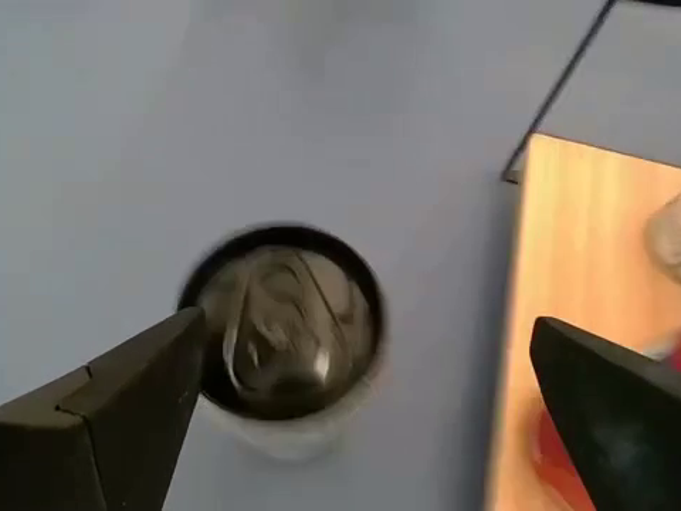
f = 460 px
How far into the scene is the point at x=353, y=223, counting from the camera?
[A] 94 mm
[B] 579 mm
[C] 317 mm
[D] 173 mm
C
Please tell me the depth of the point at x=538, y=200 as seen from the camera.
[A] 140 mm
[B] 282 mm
B
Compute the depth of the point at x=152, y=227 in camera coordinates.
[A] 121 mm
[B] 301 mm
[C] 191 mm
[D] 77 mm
B
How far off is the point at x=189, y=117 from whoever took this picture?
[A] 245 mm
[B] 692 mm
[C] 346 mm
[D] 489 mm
C
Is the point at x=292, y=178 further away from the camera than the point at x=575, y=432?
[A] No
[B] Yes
B
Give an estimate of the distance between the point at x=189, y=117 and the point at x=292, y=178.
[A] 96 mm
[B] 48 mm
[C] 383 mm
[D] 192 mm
A
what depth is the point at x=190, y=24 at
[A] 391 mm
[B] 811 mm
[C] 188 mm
A
